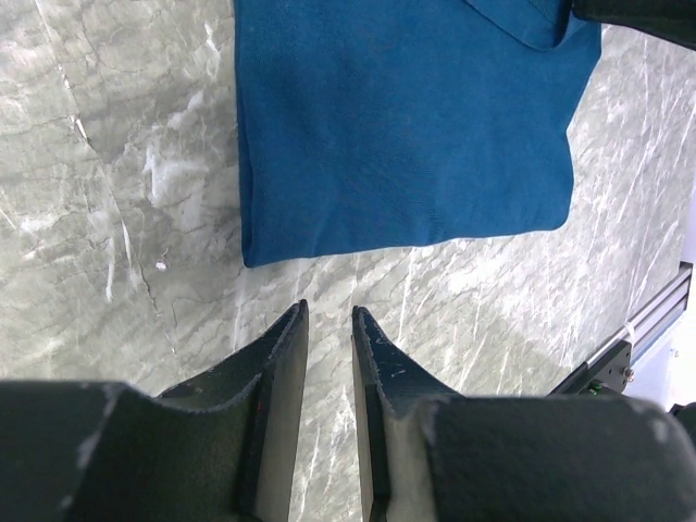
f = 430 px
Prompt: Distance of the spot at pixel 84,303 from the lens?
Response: Around 6.2 inches

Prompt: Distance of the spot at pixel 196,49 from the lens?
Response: Around 6.2 inches

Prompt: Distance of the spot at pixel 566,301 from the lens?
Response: Around 15.1 inches

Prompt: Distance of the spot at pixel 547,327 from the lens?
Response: Around 14.7 inches

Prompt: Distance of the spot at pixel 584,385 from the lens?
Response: Around 17.1 inches

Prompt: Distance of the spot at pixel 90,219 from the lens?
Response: Around 6.0 inches

